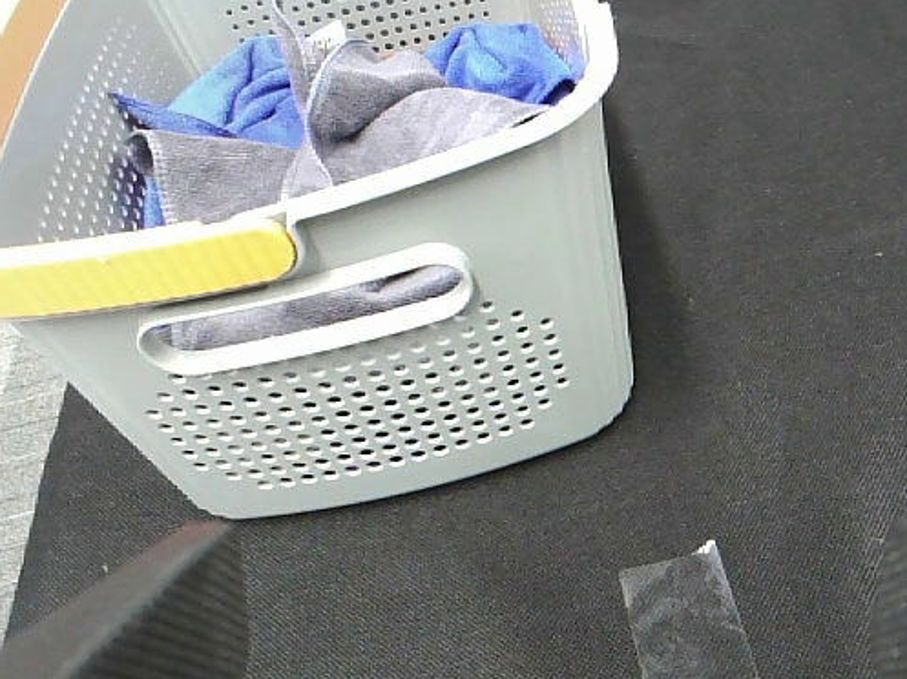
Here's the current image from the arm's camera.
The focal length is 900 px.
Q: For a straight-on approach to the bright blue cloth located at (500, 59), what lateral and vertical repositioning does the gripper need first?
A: I'd say 0.027 metres left and 0.045 metres up.
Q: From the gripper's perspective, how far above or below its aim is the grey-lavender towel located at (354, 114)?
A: 0.022 metres up in the tool frame.
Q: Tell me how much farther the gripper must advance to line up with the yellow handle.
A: Roughly 0.181 metres.
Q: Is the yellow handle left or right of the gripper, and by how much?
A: 0.133 metres left, roughly.
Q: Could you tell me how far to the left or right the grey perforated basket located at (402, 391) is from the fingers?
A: Something like 0.062 metres left.
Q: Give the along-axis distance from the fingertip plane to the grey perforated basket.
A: 0.238 metres in the pointing direction.
